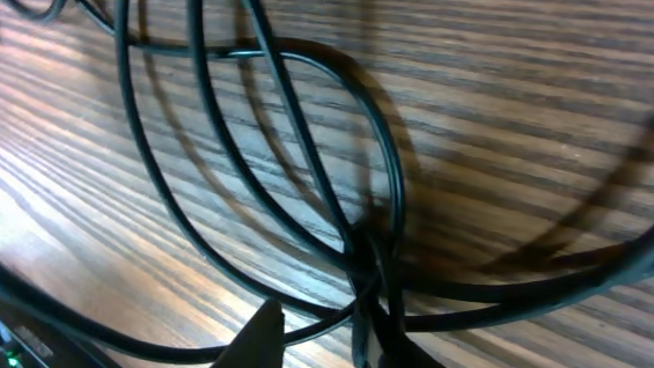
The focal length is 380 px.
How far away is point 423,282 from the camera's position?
0.316 feet

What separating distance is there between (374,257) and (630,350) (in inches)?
2.23

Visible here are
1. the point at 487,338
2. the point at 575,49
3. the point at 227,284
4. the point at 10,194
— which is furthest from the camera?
the point at 10,194

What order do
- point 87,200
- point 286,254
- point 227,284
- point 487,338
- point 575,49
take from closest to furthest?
point 575,49, point 487,338, point 286,254, point 227,284, point 87,200

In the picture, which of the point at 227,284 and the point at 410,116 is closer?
the point at 410,116

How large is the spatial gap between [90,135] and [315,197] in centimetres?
11.6

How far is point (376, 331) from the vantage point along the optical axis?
0.243 feet

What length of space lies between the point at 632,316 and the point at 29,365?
346 millimetres

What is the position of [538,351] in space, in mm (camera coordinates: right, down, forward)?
(50, 39, 88)

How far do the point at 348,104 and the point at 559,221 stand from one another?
0.169 ft

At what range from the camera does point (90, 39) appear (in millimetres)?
135

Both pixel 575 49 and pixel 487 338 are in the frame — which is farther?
pixel 487 338

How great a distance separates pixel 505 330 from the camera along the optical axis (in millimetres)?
91

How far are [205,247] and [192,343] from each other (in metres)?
0.08

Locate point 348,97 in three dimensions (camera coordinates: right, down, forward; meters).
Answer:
(0.005, -0.021, 0.090)

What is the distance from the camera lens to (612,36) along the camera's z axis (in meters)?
0.06

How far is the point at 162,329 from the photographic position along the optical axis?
7.74 inches

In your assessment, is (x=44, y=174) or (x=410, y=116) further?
(x=44, y=174)

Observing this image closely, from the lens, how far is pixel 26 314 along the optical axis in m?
0.29

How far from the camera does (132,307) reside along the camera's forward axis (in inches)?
8.18

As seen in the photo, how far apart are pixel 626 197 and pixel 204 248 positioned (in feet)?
0.40

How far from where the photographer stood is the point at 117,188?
6.52 inches

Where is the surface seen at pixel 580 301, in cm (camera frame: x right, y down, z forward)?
(5.3, 2.5, 7.9)
